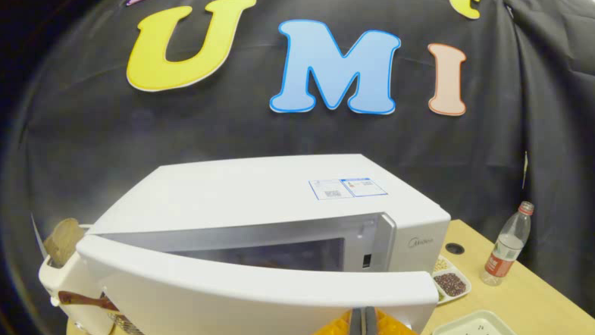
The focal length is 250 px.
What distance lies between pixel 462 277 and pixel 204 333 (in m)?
0.540

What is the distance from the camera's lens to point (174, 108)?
57.5 centimetres

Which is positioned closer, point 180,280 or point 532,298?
point 180,280

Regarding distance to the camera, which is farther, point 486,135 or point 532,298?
point 486,135

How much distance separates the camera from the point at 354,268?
272 millimetres

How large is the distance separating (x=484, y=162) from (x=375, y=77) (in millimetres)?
559

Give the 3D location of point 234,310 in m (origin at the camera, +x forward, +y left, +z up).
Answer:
(0.129, 0.048, -0.100)

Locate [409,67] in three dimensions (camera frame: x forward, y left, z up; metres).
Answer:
(0.646, -0.321, 0.371)

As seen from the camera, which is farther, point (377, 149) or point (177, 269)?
point (377, 149)

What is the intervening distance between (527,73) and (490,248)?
82.2 centimetres

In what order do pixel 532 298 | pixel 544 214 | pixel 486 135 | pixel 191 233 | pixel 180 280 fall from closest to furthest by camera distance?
pixel 180 280
pixel 191 233
pixel 532 298
pixel 544 214
pixel 486 135

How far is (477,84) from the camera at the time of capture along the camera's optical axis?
0.685 metres

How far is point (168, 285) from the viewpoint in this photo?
133 millimetres

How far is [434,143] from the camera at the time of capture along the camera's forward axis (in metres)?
0.729

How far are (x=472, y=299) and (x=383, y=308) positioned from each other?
1.454 ft

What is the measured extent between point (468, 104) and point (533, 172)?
0.388 m

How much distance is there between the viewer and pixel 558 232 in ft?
1.447

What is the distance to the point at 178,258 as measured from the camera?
6.23 inches

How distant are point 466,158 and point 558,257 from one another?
0.590m

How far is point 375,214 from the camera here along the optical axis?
244 millimetres

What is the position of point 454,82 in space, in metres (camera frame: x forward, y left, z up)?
(0.672, -0.512, 0.364)

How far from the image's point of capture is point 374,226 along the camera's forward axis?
0.818 feet

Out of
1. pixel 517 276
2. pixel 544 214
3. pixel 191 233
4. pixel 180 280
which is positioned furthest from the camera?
pixel 544 214
